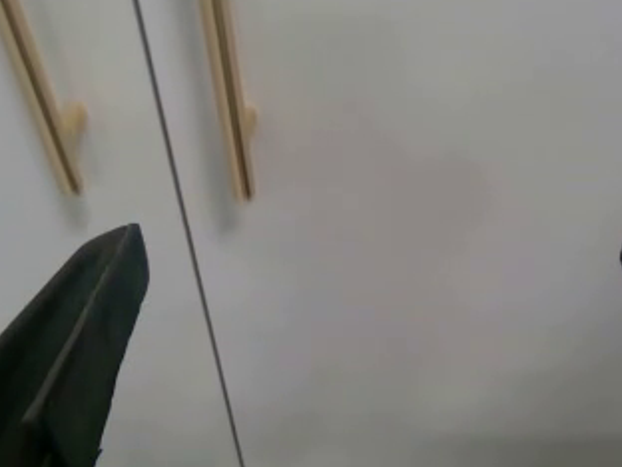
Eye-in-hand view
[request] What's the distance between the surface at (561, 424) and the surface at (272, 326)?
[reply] around 21.6 cm
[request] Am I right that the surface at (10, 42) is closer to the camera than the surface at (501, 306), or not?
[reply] yes
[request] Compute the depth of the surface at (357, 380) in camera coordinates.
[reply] around 40.5 cm
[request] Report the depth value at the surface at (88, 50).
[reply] around 26.5 cm
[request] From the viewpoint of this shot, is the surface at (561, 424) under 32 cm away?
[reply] no
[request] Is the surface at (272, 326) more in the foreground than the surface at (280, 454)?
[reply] yes
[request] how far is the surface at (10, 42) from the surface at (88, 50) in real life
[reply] around 2.8 cm
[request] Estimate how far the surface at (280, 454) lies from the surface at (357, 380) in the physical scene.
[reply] around 11.4 cm
